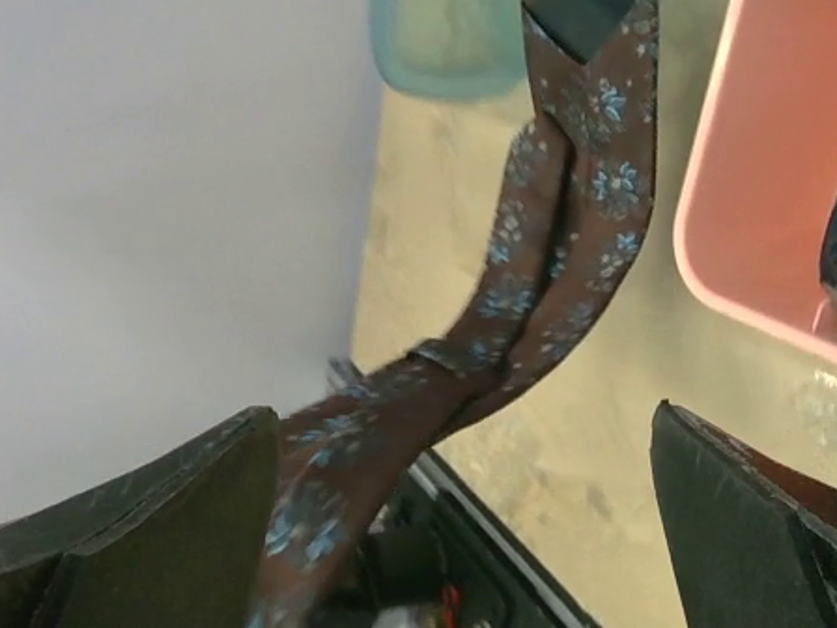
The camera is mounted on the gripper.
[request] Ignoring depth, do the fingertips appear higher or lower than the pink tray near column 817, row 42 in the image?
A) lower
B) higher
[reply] A
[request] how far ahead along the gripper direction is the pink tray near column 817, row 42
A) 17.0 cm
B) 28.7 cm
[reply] A
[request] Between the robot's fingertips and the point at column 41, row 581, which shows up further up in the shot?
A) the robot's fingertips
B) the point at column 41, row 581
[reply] A
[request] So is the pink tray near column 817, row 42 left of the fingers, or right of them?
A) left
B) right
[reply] B
